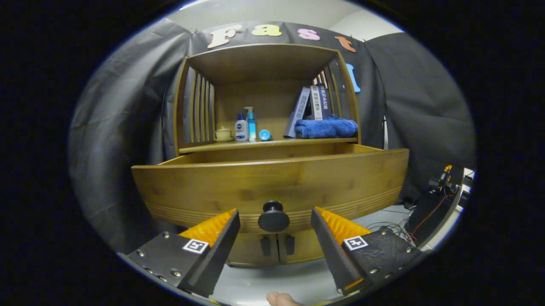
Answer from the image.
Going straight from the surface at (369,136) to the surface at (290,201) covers 99 cm.
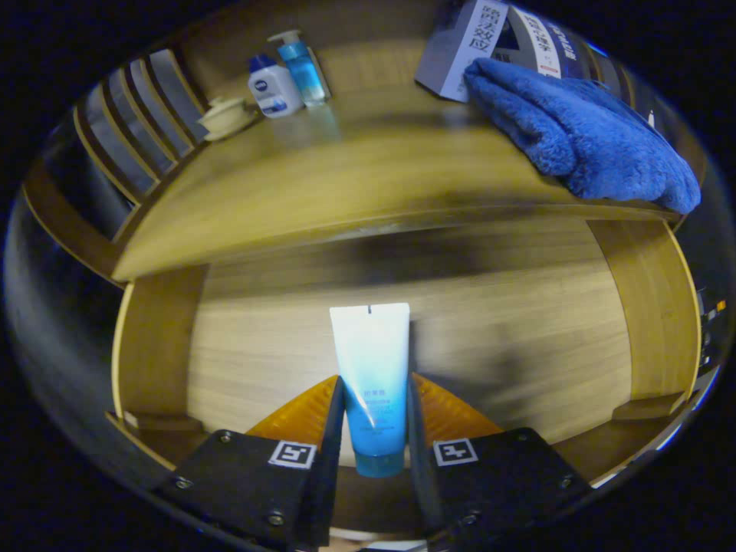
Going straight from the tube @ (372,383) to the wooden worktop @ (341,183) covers 12 cm.
